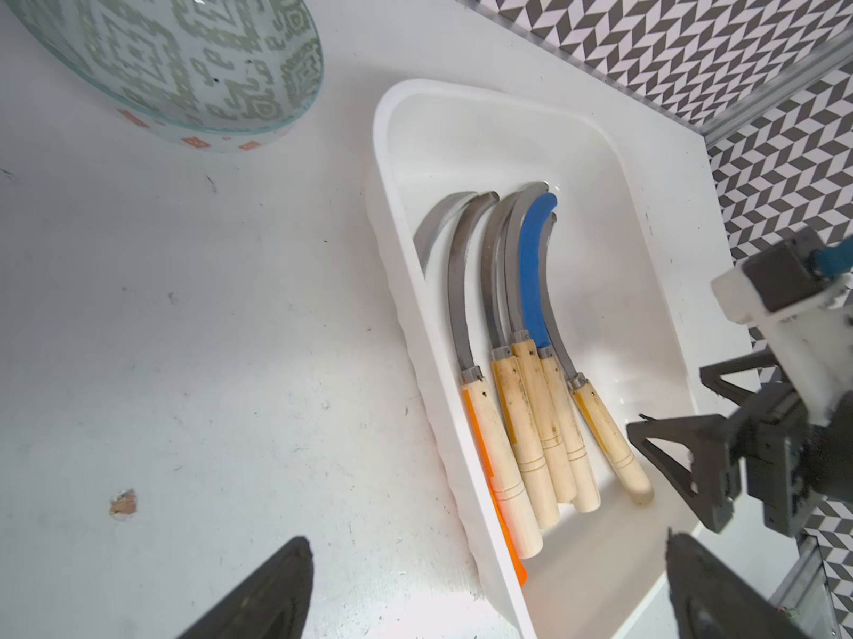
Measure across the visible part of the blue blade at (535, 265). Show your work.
Actual span: about 13.6 cm
Edges: (532, 339), (539, 197)
Span in the image = sqrt((539 - 532)^2 + (339 - 197)^2) = 142 px
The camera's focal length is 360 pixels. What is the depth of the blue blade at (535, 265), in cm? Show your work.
Distance from the camera = focal length * actual span / span in the image = 360 * 13.6 / 142 = 34.5 cm
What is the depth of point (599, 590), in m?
0.257
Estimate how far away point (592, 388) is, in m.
0.343
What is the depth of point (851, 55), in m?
0.546
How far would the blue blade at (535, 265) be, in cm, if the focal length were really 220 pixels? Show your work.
Distance from the camera = focal length * actual span / span in the image = 220 * 13.6 / 142 = 21.1 cm
